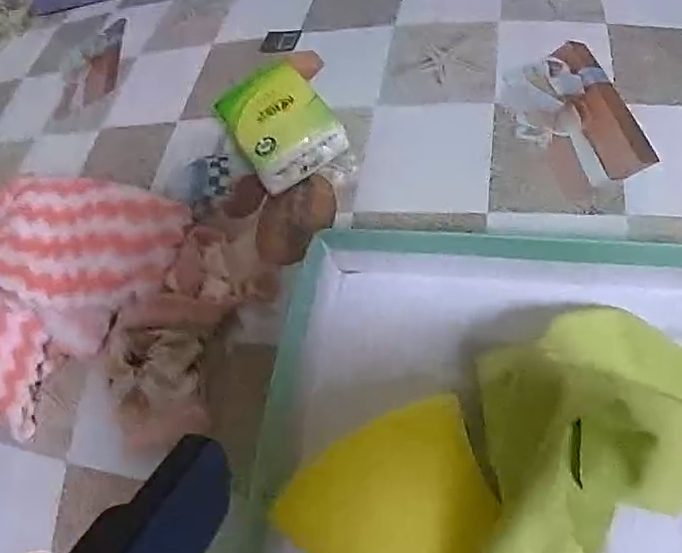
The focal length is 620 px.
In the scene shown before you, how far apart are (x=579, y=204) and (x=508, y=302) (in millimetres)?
60

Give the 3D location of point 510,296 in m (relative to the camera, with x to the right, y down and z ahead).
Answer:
(0.068, 0.008, 0.242)

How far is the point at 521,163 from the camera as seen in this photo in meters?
0.28

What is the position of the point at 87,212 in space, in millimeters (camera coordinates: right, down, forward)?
(-126, -30, 285)

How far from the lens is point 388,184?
0.29m

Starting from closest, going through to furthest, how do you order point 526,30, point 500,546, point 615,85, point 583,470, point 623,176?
point 500,546 → point 583,470 → point 623,176 → point 615,85 → point 526,30

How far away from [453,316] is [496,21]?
189mm

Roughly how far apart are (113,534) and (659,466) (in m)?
0.16

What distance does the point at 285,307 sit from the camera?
27.2 centimetres

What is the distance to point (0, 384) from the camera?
0.885 ft

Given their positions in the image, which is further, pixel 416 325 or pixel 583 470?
pixel 416 325

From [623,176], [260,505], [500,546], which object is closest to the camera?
[500,546]

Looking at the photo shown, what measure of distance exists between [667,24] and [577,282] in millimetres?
185

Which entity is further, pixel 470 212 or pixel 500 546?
pixel 470 212

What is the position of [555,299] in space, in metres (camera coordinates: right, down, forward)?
(0.085, 0.009, 0.236)

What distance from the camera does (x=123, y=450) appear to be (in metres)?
0.26

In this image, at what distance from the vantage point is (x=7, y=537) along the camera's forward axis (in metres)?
0.25

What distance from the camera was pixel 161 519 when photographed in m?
0.09

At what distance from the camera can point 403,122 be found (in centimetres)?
30.6

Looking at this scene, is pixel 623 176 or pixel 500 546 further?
pixel 623 176

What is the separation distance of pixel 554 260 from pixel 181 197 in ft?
0.64

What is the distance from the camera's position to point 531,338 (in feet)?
0.76

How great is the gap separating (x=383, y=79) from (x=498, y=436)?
8.30 inches
